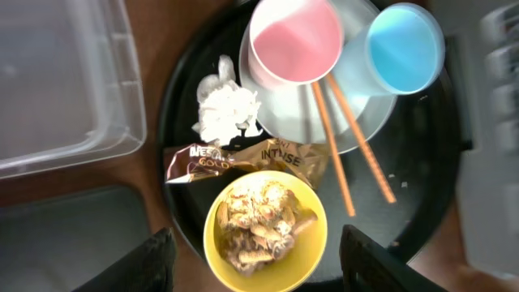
If a person described the blue cup at (390,64) as being to the left of the pink cup at (296,33) here, did they get it right?
Answer: No
From the viewpoint of someone facing the lens, which side is the pink cup at (296,33) on when compared to the blue cup at (390,64), right or left?
Answer: Right
